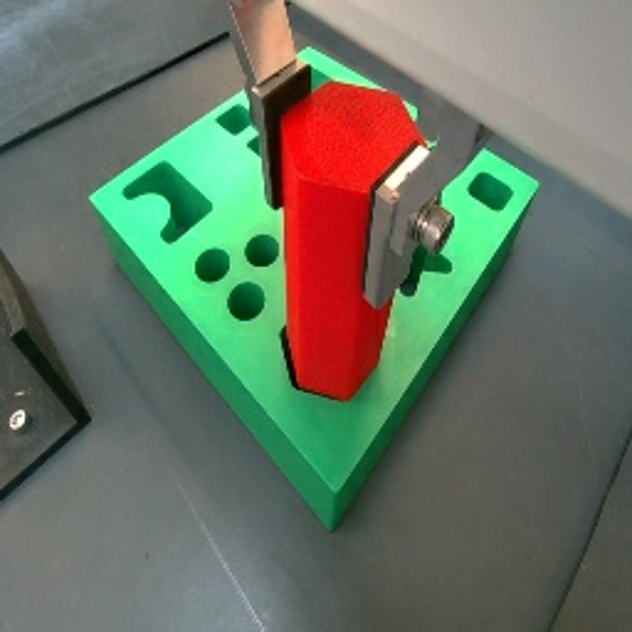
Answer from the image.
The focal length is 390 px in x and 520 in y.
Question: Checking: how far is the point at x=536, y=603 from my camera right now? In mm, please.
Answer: About 198 millimeters

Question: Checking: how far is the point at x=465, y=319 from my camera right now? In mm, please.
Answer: About 268 millimeters

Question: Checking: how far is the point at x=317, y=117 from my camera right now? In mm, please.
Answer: About 132 millimeters

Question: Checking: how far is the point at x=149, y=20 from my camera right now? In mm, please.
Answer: About 437 millimeters

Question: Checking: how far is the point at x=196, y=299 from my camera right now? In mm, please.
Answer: About 226 millimeters

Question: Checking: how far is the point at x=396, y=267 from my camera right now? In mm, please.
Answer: About 130 millimeters

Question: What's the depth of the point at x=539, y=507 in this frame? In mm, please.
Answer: About 220 millimeters

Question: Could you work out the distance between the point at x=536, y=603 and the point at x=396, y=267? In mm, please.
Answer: About 167 millimeters

